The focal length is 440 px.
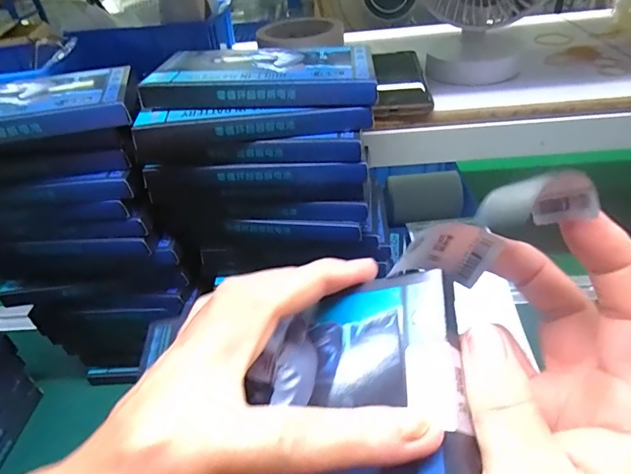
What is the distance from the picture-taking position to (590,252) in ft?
0.499

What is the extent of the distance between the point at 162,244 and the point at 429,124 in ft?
0.881

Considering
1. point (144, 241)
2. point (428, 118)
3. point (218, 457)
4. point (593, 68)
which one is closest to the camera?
point (218, 457)

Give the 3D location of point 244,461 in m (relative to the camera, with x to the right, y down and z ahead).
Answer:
(-0.021, 0.068, 0.134)

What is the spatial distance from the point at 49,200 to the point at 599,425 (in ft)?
1.199

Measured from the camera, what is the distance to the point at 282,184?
33.4 cm

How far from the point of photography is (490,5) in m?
0.428

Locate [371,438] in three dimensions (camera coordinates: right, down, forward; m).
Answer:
(0.017, 0.062, 0.137)

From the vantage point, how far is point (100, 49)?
1.620 ft

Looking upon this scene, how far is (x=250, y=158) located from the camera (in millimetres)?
323

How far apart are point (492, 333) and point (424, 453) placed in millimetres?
51

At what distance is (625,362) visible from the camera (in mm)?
144

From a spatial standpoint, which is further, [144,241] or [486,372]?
[144,241]

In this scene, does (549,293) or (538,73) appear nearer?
(549,293)

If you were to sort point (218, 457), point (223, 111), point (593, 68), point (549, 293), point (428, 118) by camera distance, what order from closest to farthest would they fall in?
point (218, 457)
point (549, 293)
point (223, 111)
point (428, 118)
point (593, 68)

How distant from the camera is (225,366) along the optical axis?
0.159 metres

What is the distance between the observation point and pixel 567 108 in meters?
0.413

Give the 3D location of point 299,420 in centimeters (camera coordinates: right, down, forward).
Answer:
(-0.5, 5.8, 14.0)

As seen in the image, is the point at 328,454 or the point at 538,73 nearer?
the point at 328,454

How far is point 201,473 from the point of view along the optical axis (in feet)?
0.440

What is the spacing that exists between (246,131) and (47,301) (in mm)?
253

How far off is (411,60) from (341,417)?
46.4cm

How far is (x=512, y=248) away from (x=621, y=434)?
72 mm
